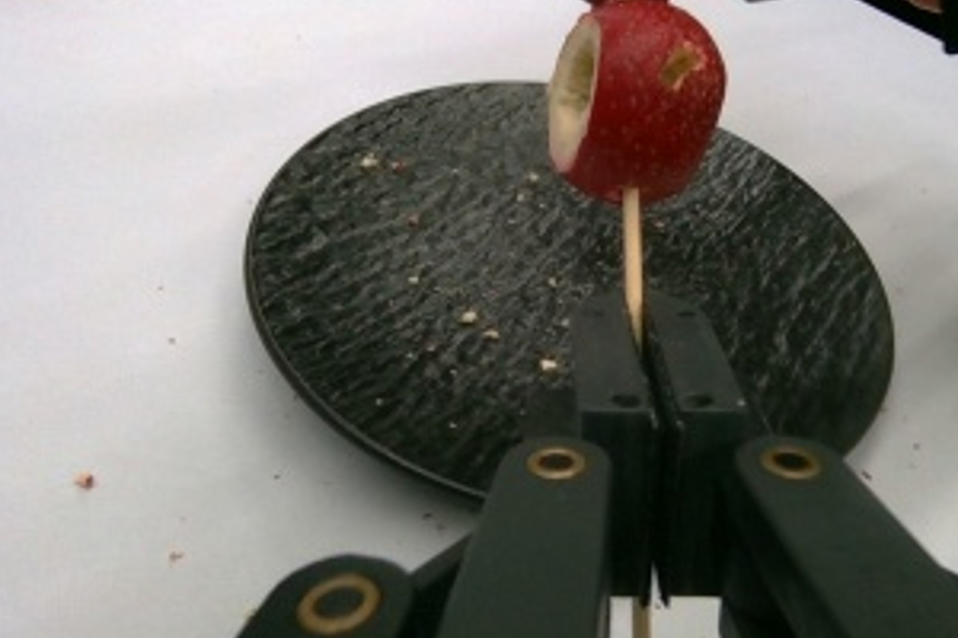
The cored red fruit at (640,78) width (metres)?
~0.027 m

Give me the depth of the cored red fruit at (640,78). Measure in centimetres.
~9.4 cm

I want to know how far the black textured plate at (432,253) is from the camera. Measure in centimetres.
~23.1 cm

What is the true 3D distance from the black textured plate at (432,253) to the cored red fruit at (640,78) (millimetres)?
~148 mm

